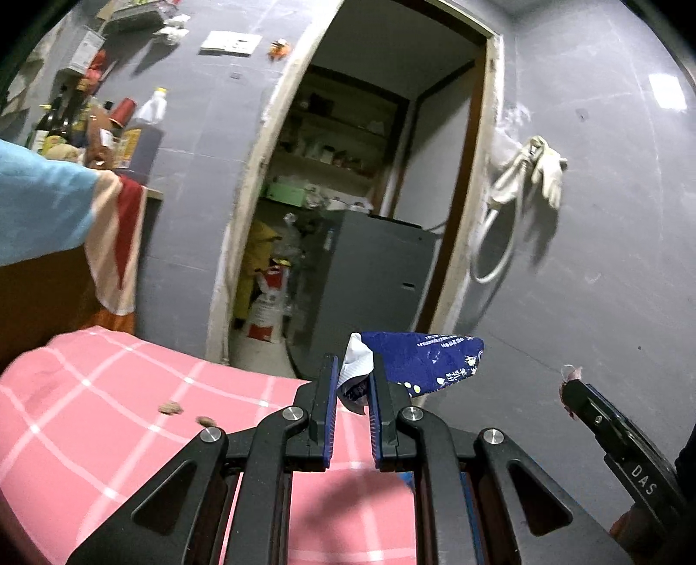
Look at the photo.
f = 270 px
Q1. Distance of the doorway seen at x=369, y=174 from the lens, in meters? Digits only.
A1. 1.99

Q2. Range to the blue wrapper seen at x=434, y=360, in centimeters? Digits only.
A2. 15

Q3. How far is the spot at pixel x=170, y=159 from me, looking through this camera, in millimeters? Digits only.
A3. 540

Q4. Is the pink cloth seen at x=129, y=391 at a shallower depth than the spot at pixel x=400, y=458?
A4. no

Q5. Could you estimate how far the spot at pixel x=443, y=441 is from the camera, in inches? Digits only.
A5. 2

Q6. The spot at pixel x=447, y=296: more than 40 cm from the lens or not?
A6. yes

